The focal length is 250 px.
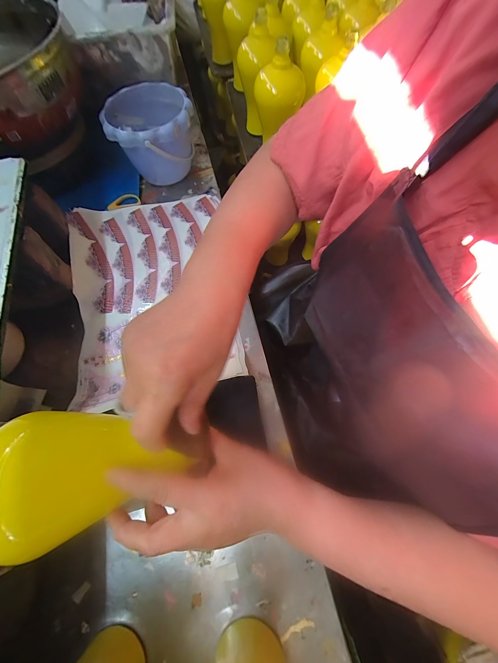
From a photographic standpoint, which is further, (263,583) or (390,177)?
(263,583)

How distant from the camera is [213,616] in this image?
274mm

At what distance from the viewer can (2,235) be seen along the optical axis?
31.4cm

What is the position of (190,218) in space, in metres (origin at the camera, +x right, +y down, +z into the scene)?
(-0.113, -0.219, 0.489)

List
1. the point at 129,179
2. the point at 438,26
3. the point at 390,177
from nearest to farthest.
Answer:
the point at 438,26 → the point at 390,177 → the point at 129,179

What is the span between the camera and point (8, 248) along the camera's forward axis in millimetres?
304

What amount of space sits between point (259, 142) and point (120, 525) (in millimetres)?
841

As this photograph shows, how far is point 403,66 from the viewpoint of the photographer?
15.7 centimetres

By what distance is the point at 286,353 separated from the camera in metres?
0.438

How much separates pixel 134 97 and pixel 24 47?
0.219 meters

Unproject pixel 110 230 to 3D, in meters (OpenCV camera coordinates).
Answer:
(-0.260, -0.190, 0.475)

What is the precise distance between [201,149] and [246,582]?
771 mm

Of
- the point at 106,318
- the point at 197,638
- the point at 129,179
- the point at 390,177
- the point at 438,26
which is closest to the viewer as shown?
the point at 438,26

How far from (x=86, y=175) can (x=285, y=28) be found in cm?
62.6

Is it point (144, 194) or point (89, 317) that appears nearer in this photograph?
point (89, 317)

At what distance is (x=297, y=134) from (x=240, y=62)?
0.563 metres

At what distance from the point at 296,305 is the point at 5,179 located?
44.7cm

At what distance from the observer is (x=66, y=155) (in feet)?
1.551

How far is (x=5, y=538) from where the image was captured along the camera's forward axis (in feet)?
0.566

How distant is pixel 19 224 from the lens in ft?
1.078

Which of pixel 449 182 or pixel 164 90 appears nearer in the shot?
pixel 449 182

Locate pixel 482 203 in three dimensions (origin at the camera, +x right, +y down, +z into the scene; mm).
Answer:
(141, -77, 152)

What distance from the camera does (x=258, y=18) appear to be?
1.775 ft
